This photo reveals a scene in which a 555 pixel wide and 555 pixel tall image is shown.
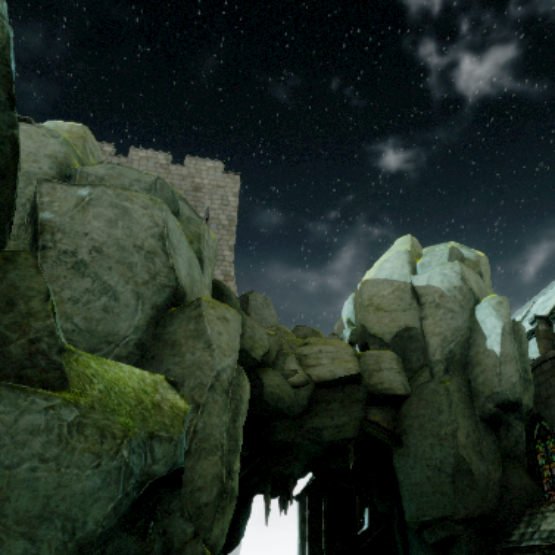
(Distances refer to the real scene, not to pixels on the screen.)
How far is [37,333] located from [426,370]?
1990cm

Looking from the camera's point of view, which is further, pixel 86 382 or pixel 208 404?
pixel 208 404

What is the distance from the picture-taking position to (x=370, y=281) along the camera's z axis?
2816 centimetres

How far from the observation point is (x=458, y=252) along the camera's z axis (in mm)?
26341

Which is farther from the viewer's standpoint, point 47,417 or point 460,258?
point 460,258

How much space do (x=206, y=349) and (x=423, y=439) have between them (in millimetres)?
14259

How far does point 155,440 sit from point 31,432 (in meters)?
1.54

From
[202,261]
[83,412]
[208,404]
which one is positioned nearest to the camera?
[83,412]

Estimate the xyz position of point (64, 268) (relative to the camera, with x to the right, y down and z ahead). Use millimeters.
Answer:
(-4430, -98, 10331)

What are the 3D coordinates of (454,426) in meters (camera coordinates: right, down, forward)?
(7.77, 6.55, 19.46)

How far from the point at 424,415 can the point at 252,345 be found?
29.4 ft

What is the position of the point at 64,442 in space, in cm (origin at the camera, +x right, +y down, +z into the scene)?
(-226, 178, 497)

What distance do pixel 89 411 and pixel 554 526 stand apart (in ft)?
59.5

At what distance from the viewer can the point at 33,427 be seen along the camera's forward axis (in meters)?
4.84

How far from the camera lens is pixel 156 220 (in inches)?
459

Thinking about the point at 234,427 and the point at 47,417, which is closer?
the point at 47,417

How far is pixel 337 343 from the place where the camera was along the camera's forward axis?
74.4 feet

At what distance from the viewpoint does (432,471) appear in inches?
772

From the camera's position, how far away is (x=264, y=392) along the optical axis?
61.7 ft

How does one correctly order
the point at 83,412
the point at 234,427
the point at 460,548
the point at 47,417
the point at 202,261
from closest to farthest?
the point at 47,417 → the point at 83,412 → the point at 234,427 → the point at 202,261 → the point at 460,548

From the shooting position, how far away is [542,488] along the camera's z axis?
21.7m

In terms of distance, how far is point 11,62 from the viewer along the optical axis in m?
5.16

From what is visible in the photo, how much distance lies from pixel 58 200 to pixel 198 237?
4.26 metres
